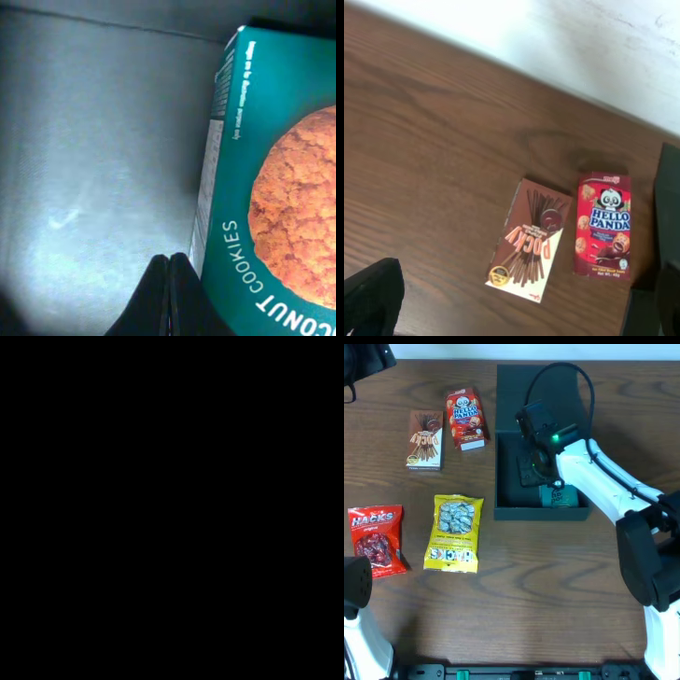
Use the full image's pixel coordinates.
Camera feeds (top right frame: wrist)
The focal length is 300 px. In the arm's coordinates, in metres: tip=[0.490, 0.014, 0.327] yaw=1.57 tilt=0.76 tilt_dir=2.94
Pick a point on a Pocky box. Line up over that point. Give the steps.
Pocky box: at (529, 240)
Going straight down, the gripper lands at: (479, 261)
Error right in the picture: about 0.063 m
Error up in the picture: about 0.028 m
Picture right, in the arm's axes = (cos(yaw), sin(yaw)) = (cos(1.57), sin(1.57)) = (0.001, 1.000)
Picture up, in the arm's axes = (-sin(yaw), cos(yaw)) = (-1.000, 0.001)
Move = error right * picture right + error up * picture up = 0.063 * (0.001, 1.000) + 0.028 * (-1.000, 0.001) = (-0.028, 0.063) m
New position = tip + move = (0.490, 0.014) + (-0.028, 0.063) = (0.462, 0.077) m
Length of the move = sqrt((-0.028)^2 + 0.063^2) = 0.069 m
Lined up to begin with (within 0.02 m)? 0.069 >= 0.02, so no
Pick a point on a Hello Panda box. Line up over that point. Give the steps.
Hello Panda box: at (603, 227)
Going straight down, the gripper lands at: (479, 261)
Error right in the picture: about 0.163 m
Error up in the picture: about 0.046 m
Picture right, in the arm's axes = (cos(yaw), sin(yaw)) = (cos(1.57), sin(1.57)) = (0.001, 1.000)
Picture up, in the arm's axes = (-sin(yaw), cos(yaw)) = (-1.000, 0.001)
Move = error right * picture right + error up * picture up = 0.163 * (0.001, 1.000) + 0.046 * (-1.000, 0.001) = (-0.046, 0.163) m
New position = tip + move = (0.490, 0.014) + (-0.046, 0.163) = (0.444, 0.177) m
Length of the move = sqrt((-0.046)^2 + 0.163^2) = 0.169 m
Lined up to begin with (within 0.02 m)? 0.169 >= 0.02, so no
